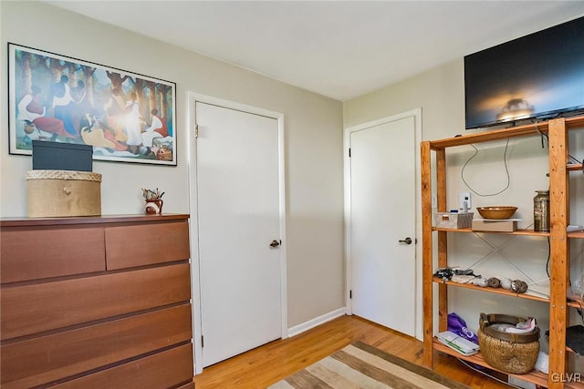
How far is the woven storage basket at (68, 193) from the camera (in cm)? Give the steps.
Opposite edges: (27, 193), (101, 193)
True size ≈ 36.3 cm
Size in the image = 101 - 27 = 74 px
Focal length ≈ 280 px
Depth = focal length · true size / size in the image = 280 · 36.3 / 74 = 137.4 cm
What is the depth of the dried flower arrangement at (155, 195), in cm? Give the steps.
Opposite edges: (142, 193), (165, 193)
True size ≈ 15.0 cm
Size in the image = 165 - 142 = 23 px
Depth = focal length · true size / size in the image = 280 · 15.0 / 23 = 182.6 cm
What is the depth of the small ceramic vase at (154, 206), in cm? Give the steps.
Opposite edges: (144, 206), (162, 206)
True size ≈ 11.4 cm
Size in the image = 162 - 144 = 18 px
Depth = focal length · true size / size in the image = 280 · 11.4 / 18 = 177.3 cm
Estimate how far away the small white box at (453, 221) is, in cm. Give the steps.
Opposite edges: (434, 218), (473, 218)
True size ≈ 28.2 cm
Size in the image = 473 - 434 = 39 px
Depth = focal length · true size / size in the image = 280 · 28.2 / 39 = 202.5 cm
